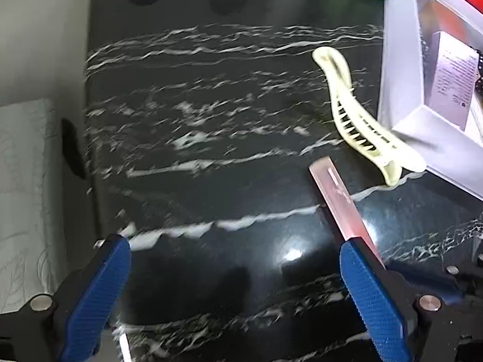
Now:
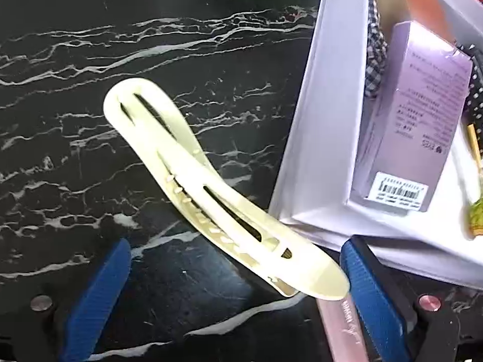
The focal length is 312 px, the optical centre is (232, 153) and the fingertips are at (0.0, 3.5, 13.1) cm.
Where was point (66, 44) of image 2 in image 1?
[245, 33]
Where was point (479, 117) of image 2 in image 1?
out of view
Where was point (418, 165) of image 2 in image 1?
[453, 112]
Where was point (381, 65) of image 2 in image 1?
[426, 57]
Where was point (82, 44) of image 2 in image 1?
[255, 35]
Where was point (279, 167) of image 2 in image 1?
[377, 109]
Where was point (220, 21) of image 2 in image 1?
[332, 30]
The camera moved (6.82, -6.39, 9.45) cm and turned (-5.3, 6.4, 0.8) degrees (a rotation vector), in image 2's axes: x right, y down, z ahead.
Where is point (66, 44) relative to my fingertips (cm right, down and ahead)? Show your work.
Same point in image 1: (245, 33)
Lens distortion: too large to triangulate
Estimated depth ≈ 13.8 cm
Right of the camera ≈ -8.6 cm
Down from the camera ≈ -5.6 cm
Offset = (right, down, depth) − fingertips = (-8.6, -5.6, 13.8) − (0.0, 3.5, 13.1) = (-8.6, -9.1, 0.7) cm
If I closed now, would that point be between the fingertips? no
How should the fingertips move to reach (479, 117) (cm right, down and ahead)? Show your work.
Same point in image 1: out of view, so can't triangulate
Estimated depth ≈ 18.0 cm
Right of the camera ≈ 18.6 cm
Down from the camera ≈ -2.8 cm
Offset = (right, down, depth) − fingertips = (18.6, -2.8, 18.0) − (0.0, 3.5, 13.1) = (18.6, -6.3, 4.9) cm
If I closed now, would that point be between the fingertips? no
